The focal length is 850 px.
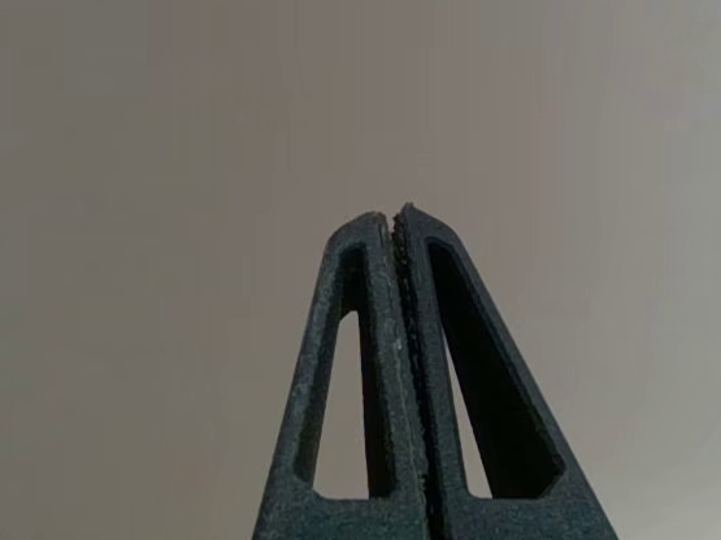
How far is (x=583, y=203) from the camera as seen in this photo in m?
0.561

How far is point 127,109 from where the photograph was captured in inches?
21.03

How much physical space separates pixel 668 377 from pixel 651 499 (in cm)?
14.0

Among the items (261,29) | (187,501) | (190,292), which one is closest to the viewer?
(261,29)

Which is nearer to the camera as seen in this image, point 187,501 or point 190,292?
point 190,292

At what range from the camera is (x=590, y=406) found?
0.668 meters

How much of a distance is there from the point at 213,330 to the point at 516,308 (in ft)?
0.733

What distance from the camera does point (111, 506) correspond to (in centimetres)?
77.6

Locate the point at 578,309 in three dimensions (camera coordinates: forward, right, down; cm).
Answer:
(61.3, 15.3, 2.8)

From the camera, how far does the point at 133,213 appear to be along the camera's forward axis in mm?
581

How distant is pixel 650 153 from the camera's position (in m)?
0.538

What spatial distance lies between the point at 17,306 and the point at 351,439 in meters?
0.280

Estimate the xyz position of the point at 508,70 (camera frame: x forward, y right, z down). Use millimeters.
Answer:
(508, 86, -117)

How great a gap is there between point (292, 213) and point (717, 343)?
1.050ft

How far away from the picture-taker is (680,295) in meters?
0.603

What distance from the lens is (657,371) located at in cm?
64.6

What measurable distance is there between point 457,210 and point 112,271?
0.826ft

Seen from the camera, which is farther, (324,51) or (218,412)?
(218,412)

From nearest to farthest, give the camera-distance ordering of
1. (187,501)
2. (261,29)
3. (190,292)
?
1. (261,29)
2. (190,292)
3. (187,501)

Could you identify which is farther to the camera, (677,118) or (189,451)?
(189,451)

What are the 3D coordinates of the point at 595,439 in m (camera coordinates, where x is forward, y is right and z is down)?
(0.689, 0.186, 0.135)

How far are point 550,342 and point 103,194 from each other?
1.098ft

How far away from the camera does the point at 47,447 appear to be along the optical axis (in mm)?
733
